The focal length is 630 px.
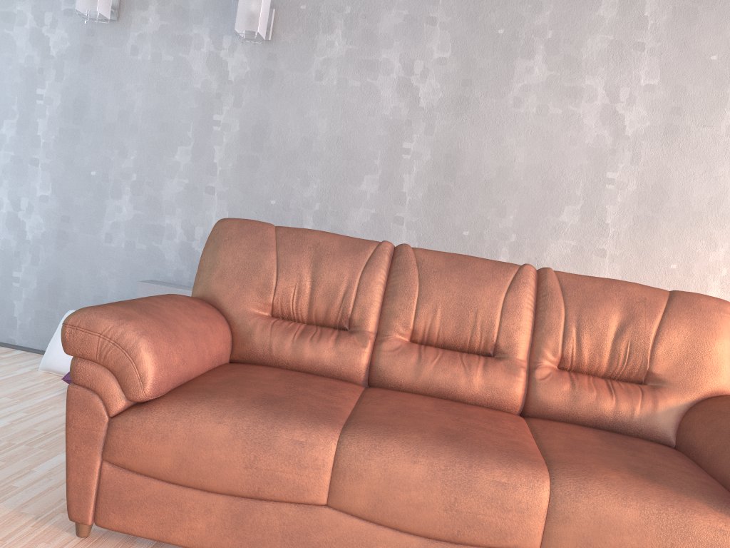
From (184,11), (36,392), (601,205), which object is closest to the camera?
(36,392)

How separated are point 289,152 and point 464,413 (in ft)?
6.27

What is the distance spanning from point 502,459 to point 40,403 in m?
2.15

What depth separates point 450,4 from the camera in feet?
10.8

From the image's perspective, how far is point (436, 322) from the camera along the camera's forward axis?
90.9 inches

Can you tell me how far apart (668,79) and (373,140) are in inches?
59.4

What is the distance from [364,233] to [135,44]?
1.65 meters

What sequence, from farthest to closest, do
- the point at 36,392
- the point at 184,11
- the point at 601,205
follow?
1. the point at 184,11
2. the point at 601,205
3. the point at 36,392

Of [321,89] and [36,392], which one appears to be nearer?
[36,392]

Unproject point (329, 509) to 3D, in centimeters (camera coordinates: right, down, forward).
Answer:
(-9, 62, 168)

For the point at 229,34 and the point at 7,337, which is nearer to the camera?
the point at 229,34

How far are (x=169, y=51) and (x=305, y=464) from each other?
2.67m

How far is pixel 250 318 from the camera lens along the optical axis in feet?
7.74

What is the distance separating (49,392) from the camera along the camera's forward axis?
9.79 ft

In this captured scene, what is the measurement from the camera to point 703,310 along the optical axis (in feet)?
7.50

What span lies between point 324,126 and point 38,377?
195 cm

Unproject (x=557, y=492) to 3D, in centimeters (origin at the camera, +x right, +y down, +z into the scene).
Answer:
(49, 56, 161)

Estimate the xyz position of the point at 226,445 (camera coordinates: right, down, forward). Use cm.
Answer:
(-37, 45, 168)

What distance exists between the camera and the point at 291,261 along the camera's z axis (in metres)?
2.40

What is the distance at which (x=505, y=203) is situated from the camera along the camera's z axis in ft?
10.8

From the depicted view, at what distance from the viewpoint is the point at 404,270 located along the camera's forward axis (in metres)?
2.39

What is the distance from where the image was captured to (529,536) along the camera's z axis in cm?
160
